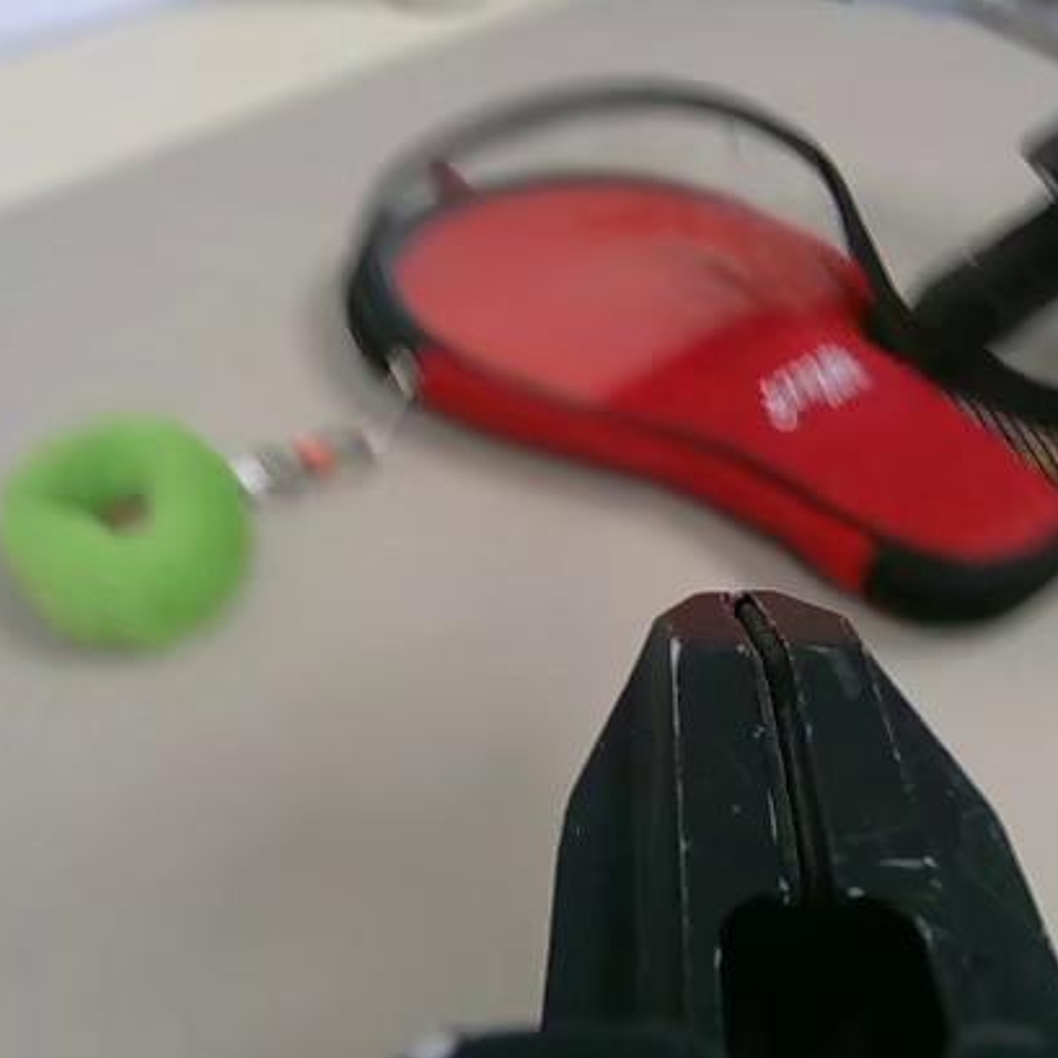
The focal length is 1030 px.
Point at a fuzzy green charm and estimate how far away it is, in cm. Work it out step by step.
Position in the image: (125, 516)
Endpoints: (27, 599), (227, 465)
Apparent size = √((227 − 27)² + (599 − 465)²) = 241 px
True size ≈ 5.5 cm
Depth = focal length × true size ÷ apparent size = 1030 × 5.5 ÷ 241 = 23.5 cm
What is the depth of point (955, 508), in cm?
24.6
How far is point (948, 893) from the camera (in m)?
0.061
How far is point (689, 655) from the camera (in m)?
0.077
